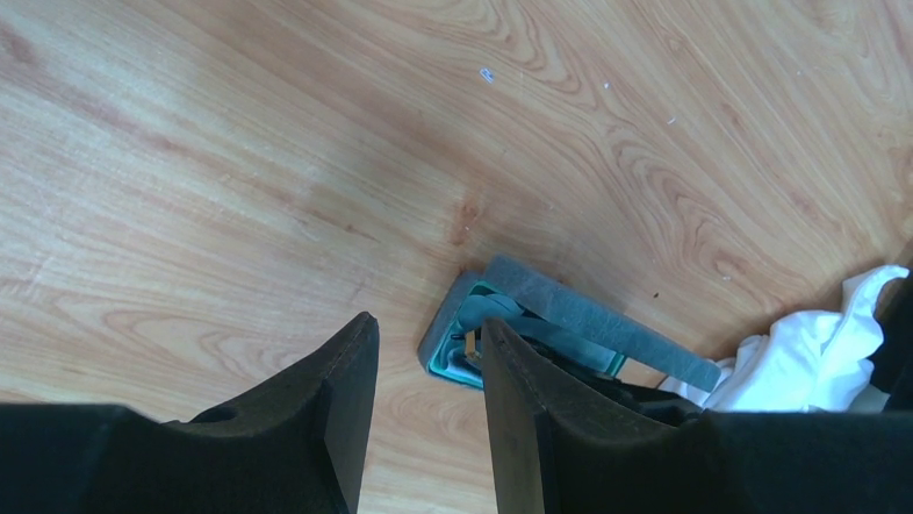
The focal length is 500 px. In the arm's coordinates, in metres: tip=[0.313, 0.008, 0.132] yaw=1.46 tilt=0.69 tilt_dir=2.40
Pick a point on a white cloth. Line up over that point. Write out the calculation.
White cloth: pixel (798, 370)
Spot straight below the gripper: (324, 218)
Offset right in the image: about 0.403 m
Offset up in the image: about -0.167 m
Image right, in the arm's axes = (cos(yaw), sin(yaw)) = (cos(1.46), sin(1.46)) = (0.111, 0.994)
Image up, in the arm's axes = (-sin(yaw), cos(yaw)) = (-0.994, 0.111)
Move = offset right * image right + offset up * image up = 0.403 * (0.111, 0.994) + (-0.167) * (-0.994, 0.111) = (0.211, 0.382) m
New position = tip + move = (0.313, 0.008) + (0.211, 0.382) = (0.524, 0.390) m
Length of the move = sqrt(0.211^2 + 0.382^2) = 0.436 m
Already lined up (within 0.02 m)? 0.436 >= 0.02, so no
